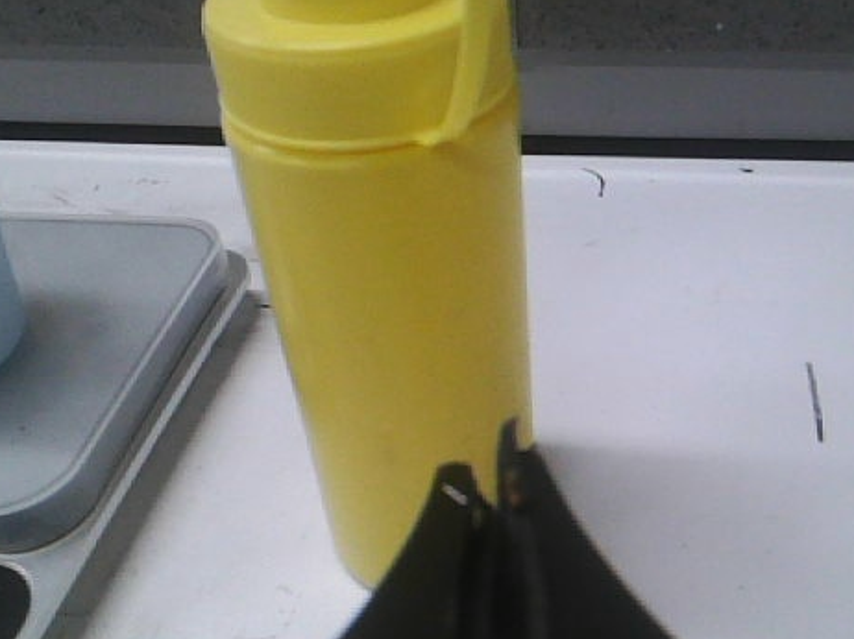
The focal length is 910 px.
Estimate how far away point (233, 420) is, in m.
0.319
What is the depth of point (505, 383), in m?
0.208
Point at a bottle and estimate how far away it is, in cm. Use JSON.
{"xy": [361, 39], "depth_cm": 15.6}
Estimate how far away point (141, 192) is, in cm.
45.0
